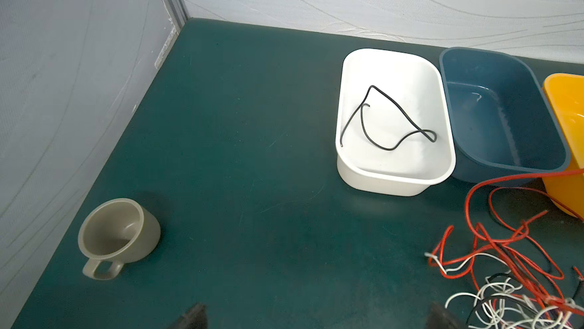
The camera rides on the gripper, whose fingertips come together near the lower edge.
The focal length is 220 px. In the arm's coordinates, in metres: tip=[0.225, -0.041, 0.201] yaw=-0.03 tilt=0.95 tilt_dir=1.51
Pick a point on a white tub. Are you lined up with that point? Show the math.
White tub: at (410, 79)
Going straight down, the gripper lands at: (305, 317)
Error right in the picture ~ 0.189 m
Error up in the picture ~ 0.360 m
Picture right, in the arm's axes = (cos(yaw), sin(yaw)) = (cos(-0.03), sin(-0.03)) = (1.000, -0.030)
Picture up, in the arm's axes = (-sin(yaw), cos(yaw)) = (0.030, 1.000)
Move = error right * picture right + error up * picture up = 0.189 * (1.000, -0.030) + 0.360 * (0.030, 1.000) = (0.200, 0.354) m
Target = tip + move = (0.225, -0.041) + (0.200, 0.354) = (0.425, 0.313) m
Length of the move = sqrt(0.200**2 + 0.354**2) = 0.407 m
Lined up (within 0.02 m)? 0.407 >= 0.02, so no
